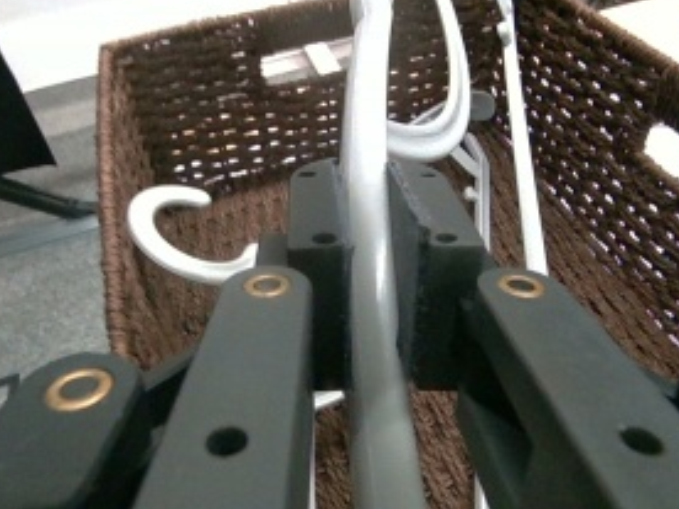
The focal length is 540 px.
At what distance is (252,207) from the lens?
359mm

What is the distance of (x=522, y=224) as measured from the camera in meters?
0.329

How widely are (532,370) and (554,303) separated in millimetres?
16

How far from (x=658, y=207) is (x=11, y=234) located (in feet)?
4.537

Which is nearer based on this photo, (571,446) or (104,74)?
(571,446)

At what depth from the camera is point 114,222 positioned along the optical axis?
19.8 cm

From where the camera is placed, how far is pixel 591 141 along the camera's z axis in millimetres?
308

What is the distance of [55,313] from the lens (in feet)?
3.687

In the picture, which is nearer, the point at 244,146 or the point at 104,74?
the point at 104,74

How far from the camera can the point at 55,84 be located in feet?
4.903

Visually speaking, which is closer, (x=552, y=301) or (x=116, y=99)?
(x=552, y=301)

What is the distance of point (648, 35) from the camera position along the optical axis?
52.6cm

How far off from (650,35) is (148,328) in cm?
55.3

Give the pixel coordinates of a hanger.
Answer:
[370,183]

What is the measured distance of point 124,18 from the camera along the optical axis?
1.465 metres

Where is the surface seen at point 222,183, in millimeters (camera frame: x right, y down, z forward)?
(-81, -49, 368)

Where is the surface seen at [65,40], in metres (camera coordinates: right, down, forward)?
(-0.744, -0.581, 1.431)

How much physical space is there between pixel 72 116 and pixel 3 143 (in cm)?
48.0
